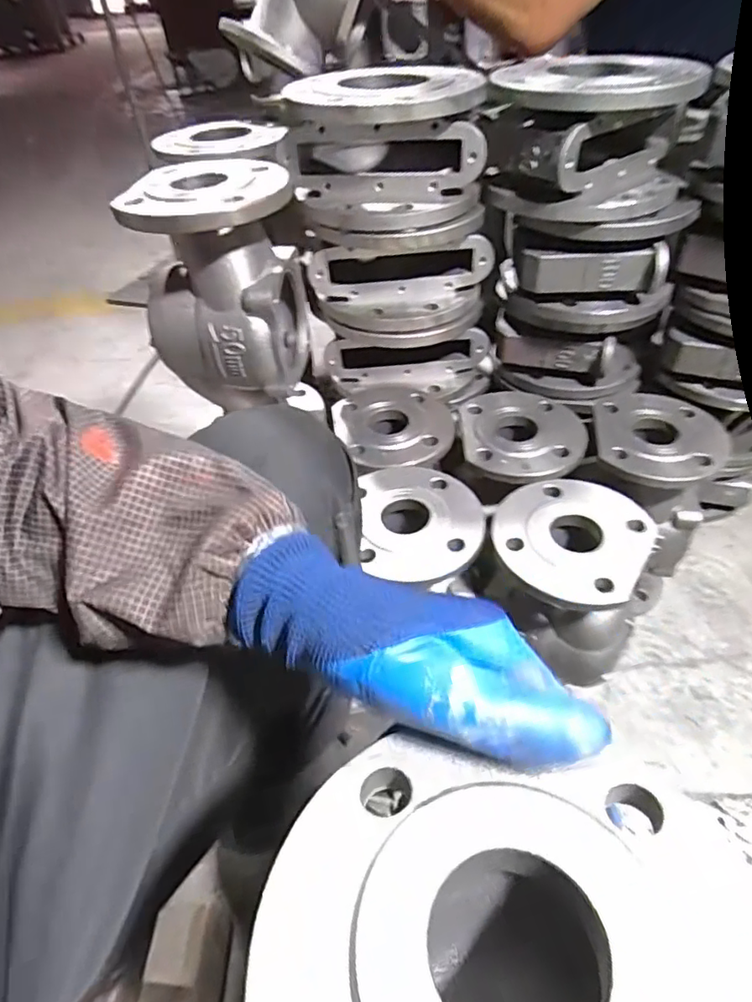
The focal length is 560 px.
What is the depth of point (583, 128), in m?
0.54
